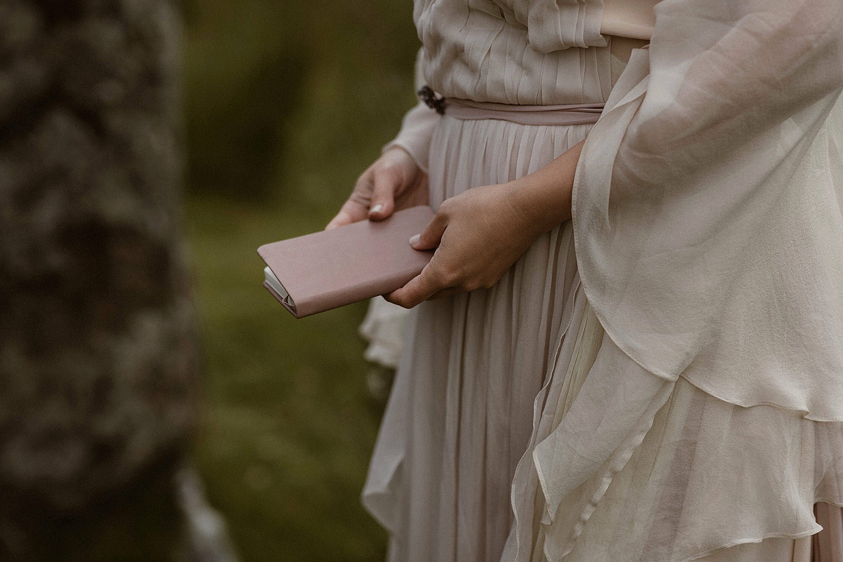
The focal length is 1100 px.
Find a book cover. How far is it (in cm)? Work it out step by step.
Position in the image: (345, 262)
Endpoints: (265, 286), (430, 220)
Size in pixels = √((430 − 265)² + (286 − 220)²) = 178 px
Actual size ≈ 14.5 cm
Distance = focal length × actual size ÷ size in pixels = 1100 × 14.5 ÷ 178 = 89.6 cm
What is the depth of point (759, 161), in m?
0.781
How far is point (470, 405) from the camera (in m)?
0.960
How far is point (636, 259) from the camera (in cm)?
80.5
